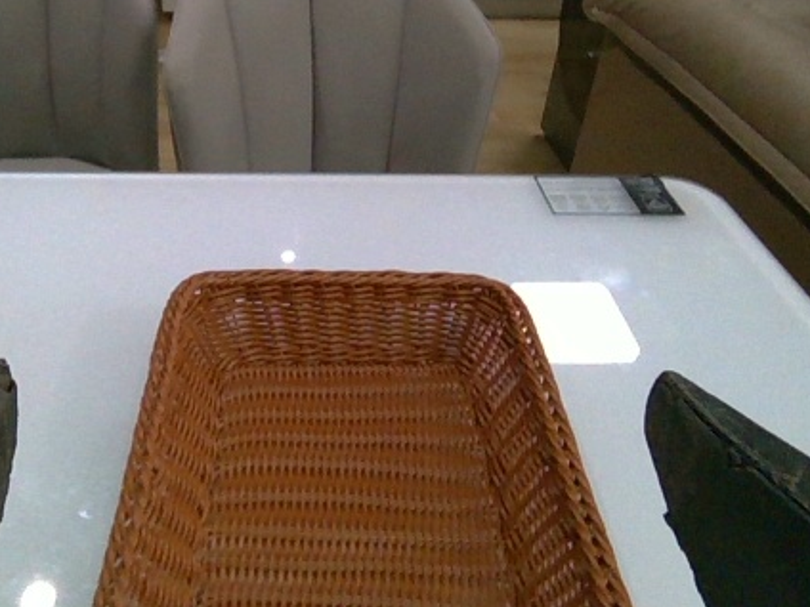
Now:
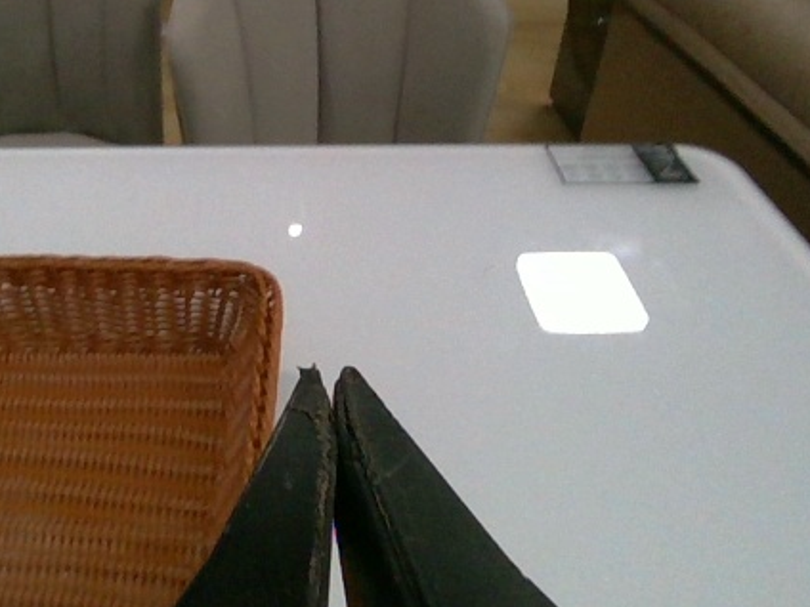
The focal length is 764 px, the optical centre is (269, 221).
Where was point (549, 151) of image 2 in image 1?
[538, 182]
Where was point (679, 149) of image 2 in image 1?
[665, 182]
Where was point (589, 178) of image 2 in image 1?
[577, 209]
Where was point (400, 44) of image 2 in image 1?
[393, 75]
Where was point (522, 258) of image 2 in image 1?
hidden
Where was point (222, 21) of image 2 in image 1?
[219, 50]
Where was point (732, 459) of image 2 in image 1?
hidden
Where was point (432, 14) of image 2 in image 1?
[425, 46]
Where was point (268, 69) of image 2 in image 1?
[263, 98]
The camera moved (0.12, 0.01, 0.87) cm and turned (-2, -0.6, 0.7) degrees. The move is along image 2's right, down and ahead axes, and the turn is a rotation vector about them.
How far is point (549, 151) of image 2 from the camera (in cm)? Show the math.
Same point in image 1: (538, 182)
Lens distortion: small
With the camera's turn undone = (538, 182) rotated by (2, 0.6, -0.7) degrees = (547, 152)
Parallax in x = 547 − 549 = -2 px, too small to triangulate
Depth ≈ 81.7 cm
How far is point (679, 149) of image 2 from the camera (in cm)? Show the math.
Same point in image 1: (665, 182)
Lens distortion: small
With the camera's turn undone = (665, 182) rotated by (2, 0.6, -0.7) degrees = (676, 150)
Parallax in x = 676 − 679 = -3 px, too small to triangulate
Depth ≈ 81.9 cm
